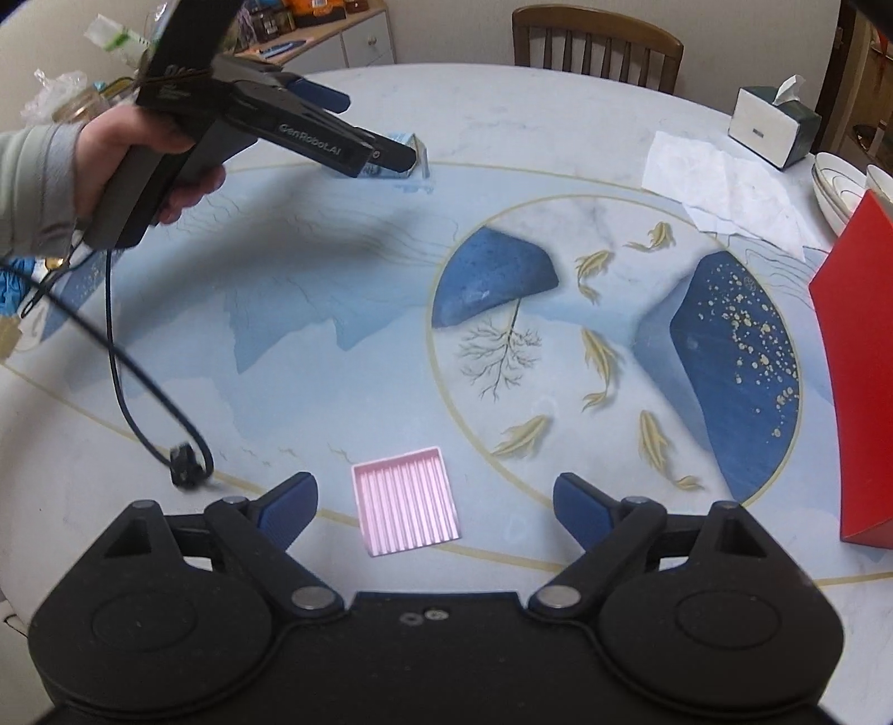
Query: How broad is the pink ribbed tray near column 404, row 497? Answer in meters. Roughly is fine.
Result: approx. 0.04 meters
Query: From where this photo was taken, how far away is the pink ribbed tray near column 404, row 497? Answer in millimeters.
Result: approx. 186 millimeters
